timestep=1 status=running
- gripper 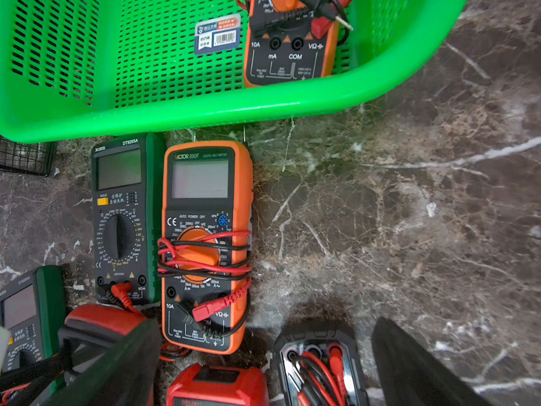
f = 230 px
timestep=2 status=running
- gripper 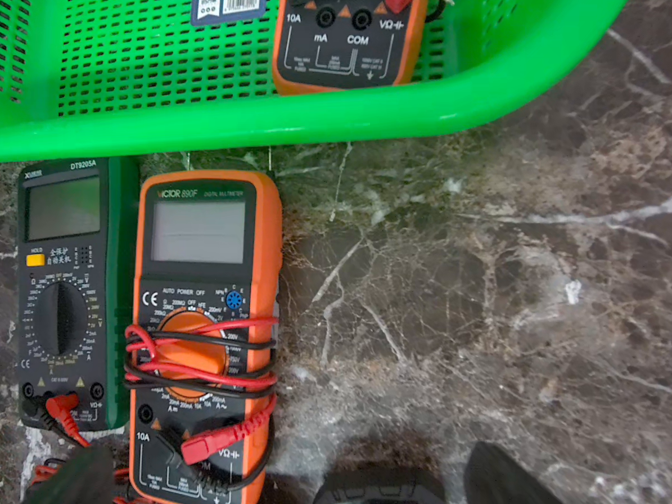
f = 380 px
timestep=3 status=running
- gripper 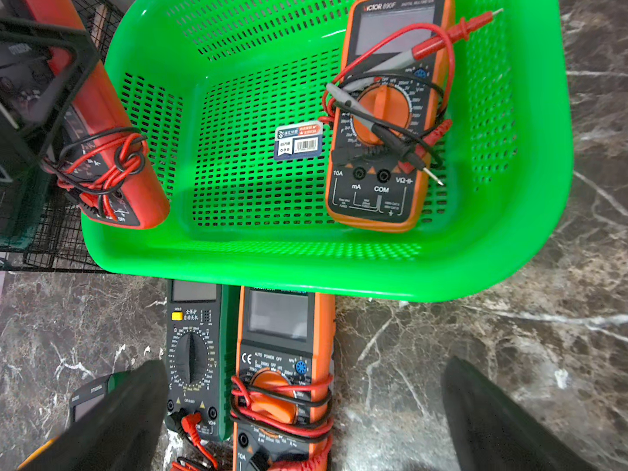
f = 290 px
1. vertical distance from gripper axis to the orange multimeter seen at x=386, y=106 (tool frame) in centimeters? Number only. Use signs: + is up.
5.5
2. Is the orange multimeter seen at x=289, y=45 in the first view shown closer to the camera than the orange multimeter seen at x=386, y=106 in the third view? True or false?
True
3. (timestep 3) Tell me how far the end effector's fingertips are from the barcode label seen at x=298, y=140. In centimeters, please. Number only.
23.5
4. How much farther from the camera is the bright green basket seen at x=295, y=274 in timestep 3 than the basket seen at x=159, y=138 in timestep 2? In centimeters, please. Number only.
2.4
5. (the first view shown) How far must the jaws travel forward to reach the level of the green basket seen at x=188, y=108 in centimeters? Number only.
8.8
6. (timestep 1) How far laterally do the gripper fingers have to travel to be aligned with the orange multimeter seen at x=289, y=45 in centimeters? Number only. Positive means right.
1.9
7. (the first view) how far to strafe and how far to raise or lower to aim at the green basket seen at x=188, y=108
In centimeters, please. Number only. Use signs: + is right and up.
(-4.9, 7.4)
